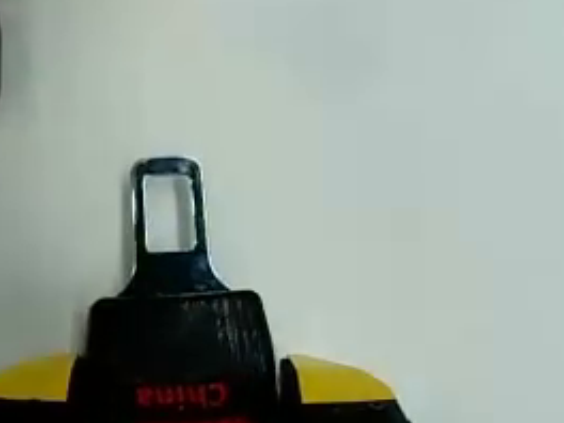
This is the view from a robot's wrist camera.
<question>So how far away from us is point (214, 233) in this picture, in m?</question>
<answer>0.146 m.</answer>
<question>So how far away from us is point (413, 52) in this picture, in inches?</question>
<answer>7.7 in.</answer>
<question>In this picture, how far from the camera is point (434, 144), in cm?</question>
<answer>18.7 cm.</answer>
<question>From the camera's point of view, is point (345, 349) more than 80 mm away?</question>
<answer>Yes.</answer>
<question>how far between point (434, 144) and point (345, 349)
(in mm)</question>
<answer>93 mm.</answer>
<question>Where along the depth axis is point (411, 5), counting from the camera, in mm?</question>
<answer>206 mm.</answer>
